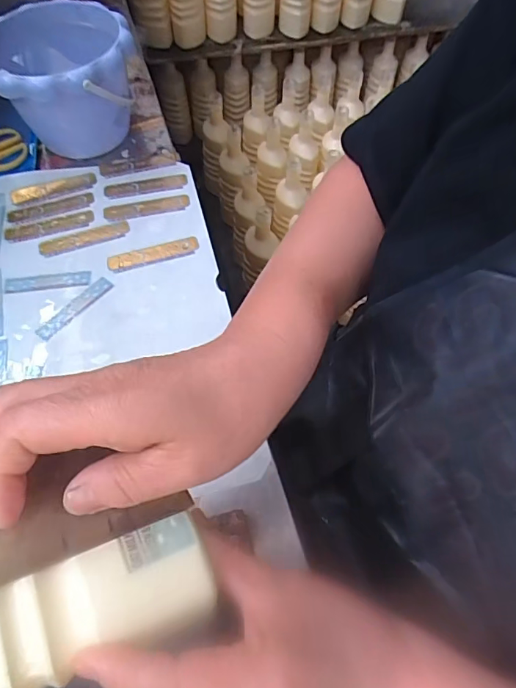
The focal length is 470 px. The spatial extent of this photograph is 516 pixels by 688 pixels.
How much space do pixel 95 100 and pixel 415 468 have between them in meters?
0.458

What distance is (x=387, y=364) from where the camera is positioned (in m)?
0.264

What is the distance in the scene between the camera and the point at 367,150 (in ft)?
1.066

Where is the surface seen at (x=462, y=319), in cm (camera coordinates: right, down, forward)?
(9.8, -1.2, 22.4)

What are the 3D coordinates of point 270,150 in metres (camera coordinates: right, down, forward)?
(0.030, -0.453, 1.096)

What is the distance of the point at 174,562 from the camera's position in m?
0.219

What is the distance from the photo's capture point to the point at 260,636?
205 millimetres

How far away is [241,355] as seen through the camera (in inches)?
8.61

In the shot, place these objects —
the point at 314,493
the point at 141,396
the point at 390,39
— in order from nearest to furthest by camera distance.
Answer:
the point at 141,396
the point at 314,493
the point at 390,39

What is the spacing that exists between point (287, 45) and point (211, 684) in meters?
1.341

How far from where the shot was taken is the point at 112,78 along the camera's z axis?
0.474 metres

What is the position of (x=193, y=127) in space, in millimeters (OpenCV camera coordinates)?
(-185, -624, 1351)

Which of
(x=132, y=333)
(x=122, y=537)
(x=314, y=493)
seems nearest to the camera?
(x=122, y=537)

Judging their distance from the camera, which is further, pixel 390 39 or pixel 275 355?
pixel 390 39

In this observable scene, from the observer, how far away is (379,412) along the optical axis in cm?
26.6

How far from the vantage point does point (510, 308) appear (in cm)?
20.6

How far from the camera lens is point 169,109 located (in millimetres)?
1293

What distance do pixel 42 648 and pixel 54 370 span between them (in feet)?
0.851

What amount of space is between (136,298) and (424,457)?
1.021ft

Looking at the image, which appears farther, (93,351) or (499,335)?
(93,351)

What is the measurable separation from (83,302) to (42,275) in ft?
0.187

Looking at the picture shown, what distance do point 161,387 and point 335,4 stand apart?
1.311m

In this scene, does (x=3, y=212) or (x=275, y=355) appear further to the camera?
(x=3, y=212)
